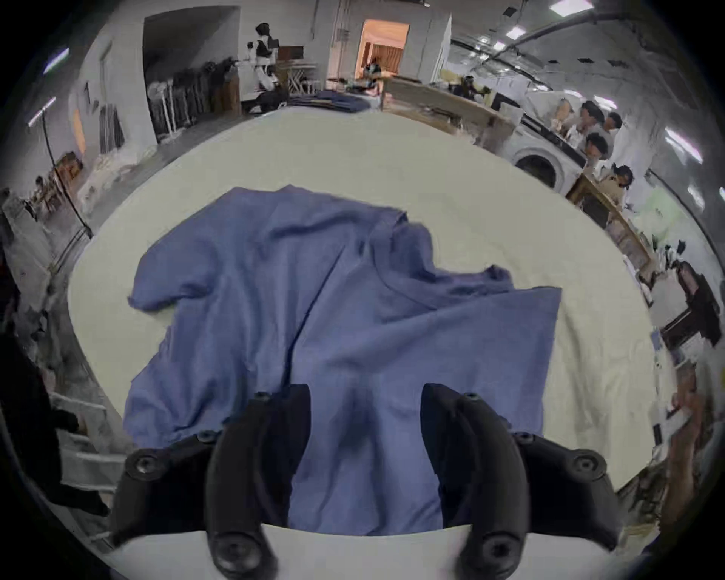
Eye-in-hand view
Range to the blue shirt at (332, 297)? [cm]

18.8 centimetres.

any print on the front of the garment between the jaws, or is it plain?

plain, no print visible

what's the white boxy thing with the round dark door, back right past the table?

a front-loading washing machine

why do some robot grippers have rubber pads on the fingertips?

Rubber adds friction and a bit of give, so objects are less likely to slip or get damaged.

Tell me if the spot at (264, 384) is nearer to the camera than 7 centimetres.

Nope.

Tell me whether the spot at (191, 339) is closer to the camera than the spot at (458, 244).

Yep.

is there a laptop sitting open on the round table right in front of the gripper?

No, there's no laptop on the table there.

